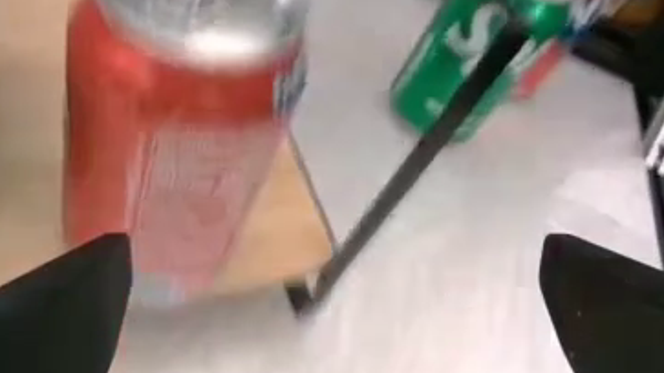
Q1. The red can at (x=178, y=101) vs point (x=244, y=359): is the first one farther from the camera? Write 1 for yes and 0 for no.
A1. 0

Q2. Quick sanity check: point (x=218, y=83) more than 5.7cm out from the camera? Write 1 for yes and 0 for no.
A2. 1

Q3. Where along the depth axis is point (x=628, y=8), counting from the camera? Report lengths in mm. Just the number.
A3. 569

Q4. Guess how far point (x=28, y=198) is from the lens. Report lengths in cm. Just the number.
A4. 22.2

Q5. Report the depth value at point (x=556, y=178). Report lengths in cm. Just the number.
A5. 42.9

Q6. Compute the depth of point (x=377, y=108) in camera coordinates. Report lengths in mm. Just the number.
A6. 406

